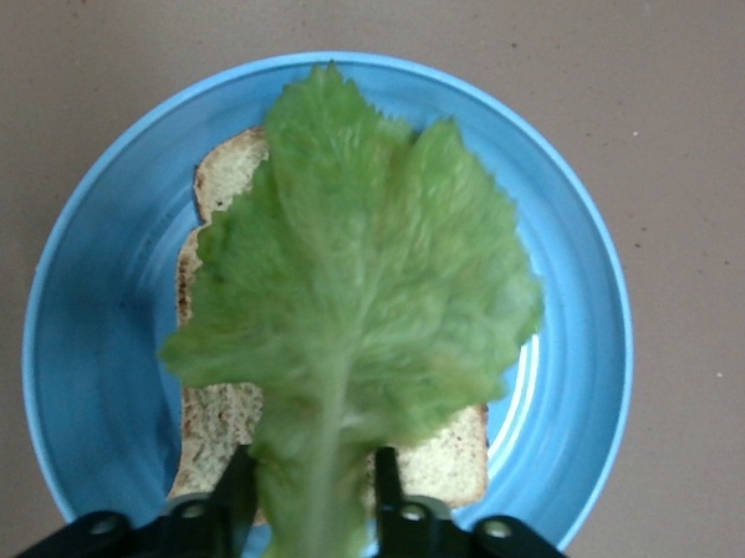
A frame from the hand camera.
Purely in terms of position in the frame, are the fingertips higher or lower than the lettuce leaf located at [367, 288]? The fingertips are lower in the frame.
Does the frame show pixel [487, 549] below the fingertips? Yes.
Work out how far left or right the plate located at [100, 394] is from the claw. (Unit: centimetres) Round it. It comes to 7 centimetres to the left.
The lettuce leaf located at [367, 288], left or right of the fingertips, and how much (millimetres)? 16 millimetres to the right to line up with the lettuce leaf located at [367, 288].
